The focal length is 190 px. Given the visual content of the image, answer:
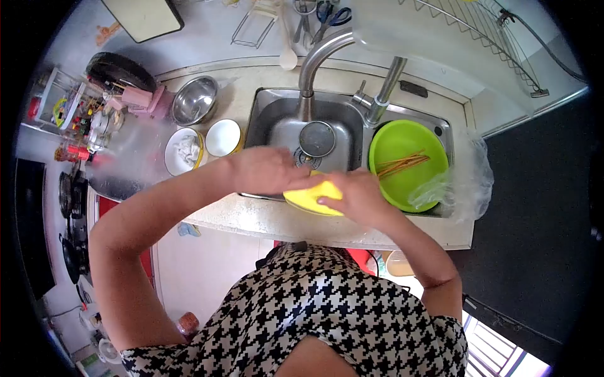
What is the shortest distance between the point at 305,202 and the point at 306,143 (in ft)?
1.461

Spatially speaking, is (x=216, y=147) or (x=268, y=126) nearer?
(x=216, y=147)

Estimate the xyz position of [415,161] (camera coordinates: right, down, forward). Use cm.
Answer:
(40.2, -11.3, 63.5)

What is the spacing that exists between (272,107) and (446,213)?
0.691m

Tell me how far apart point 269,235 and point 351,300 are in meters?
0.372

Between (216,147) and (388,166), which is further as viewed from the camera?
(388,166)

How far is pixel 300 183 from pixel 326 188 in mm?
51

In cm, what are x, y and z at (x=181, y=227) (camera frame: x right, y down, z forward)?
(-97.8, 28.0, 123.5)

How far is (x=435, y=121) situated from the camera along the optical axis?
574mm

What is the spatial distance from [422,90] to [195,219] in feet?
2.937

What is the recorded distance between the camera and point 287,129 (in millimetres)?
734

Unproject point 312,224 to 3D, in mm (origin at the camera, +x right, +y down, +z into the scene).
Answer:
(11, 94, 544)

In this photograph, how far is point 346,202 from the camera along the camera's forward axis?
299mm

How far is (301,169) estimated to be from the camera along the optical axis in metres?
0.289

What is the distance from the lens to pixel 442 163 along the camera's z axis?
0.588 metres

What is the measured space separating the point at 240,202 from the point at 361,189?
384 mm

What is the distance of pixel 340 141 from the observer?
73.7 centimetres

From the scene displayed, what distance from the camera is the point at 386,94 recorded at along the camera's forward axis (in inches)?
16.60

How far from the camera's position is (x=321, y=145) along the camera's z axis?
0.745 m

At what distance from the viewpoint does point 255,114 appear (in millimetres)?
587
